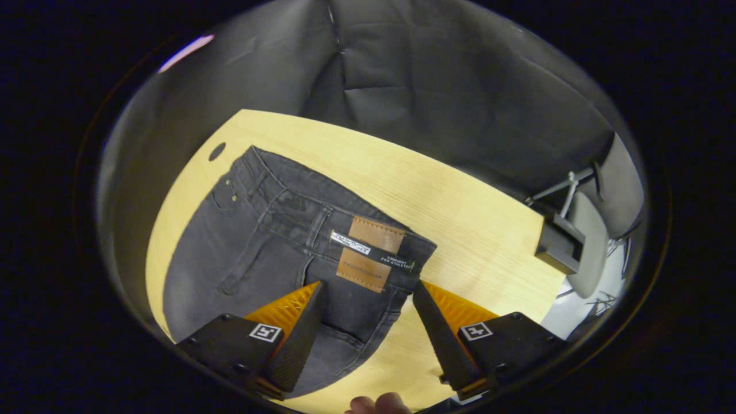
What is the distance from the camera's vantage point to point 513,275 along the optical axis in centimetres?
13.1

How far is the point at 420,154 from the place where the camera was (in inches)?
8.17

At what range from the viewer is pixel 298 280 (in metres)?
0.154

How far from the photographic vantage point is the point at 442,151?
2.911 ft

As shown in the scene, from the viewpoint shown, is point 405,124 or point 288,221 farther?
point 405,124

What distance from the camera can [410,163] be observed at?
204mm

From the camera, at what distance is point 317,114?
23.10 inches

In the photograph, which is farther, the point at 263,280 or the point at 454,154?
the point at 454,154

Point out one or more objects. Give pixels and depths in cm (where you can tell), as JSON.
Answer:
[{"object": "table", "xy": [460, 213], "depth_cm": 16.9}, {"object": "waist", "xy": [322, 213]}, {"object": "jeans", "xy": [259, 241]}, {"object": "box", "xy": [556, 241]}]

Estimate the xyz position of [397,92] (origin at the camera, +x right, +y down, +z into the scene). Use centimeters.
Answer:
(11.5, -54.7, 59.4)

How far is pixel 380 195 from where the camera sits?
18.8 centimetres

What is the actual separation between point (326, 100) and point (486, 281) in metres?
0.760

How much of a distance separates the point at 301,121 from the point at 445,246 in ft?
1.043

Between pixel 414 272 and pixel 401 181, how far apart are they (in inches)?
4.24

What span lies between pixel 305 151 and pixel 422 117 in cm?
68.4

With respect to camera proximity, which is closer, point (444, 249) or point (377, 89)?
point (444, 249)

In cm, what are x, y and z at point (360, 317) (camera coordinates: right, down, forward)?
(-0.7, 10.3, 13.5)

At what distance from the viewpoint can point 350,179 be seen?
0.203m
